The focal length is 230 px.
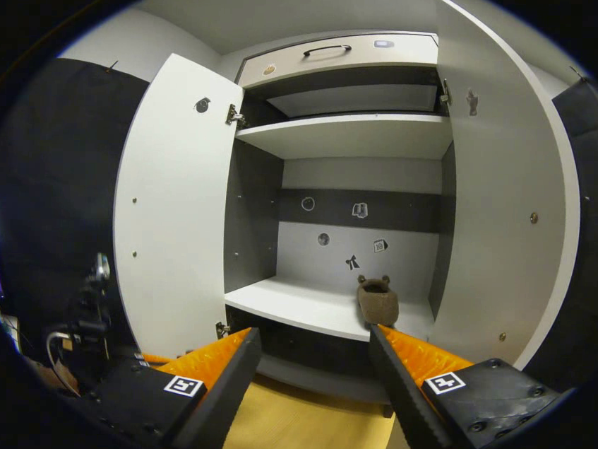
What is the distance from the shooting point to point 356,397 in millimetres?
337

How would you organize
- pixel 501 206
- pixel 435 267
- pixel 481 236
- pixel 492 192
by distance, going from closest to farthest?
pixel 501 206 < pixel 492 192 < pixel 481 236 < pixel 435 267

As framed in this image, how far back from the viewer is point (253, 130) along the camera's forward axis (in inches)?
19.23

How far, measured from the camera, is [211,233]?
471 millimetres

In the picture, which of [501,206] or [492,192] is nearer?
[501,206]

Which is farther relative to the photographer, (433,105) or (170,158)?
(433,105)

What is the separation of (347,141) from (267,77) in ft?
0.918

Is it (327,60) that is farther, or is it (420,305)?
(420,305)

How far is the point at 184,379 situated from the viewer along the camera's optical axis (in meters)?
0.067

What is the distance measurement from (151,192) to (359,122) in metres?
0.415

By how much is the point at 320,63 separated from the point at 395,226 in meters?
0.530

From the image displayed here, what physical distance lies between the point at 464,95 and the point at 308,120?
313 millimetres

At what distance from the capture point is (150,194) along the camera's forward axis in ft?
1.071

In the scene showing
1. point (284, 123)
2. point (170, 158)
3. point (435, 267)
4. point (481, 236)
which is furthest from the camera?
point (435, 267)

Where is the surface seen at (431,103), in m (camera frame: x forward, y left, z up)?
(0.475, -0.374, 0.402)

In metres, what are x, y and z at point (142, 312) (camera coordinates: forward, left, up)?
(0.308, 0.290, -0.179)

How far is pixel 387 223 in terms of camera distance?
618 millimetres

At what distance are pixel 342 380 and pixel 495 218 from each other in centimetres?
50.7

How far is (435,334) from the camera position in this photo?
0.281 m

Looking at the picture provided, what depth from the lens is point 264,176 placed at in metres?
0.659

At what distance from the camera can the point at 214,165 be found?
45.7 centimetres

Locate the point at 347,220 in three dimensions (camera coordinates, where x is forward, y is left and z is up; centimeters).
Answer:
(67.1, -14.5, 1.5)

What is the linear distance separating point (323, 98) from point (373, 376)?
866 millimetres
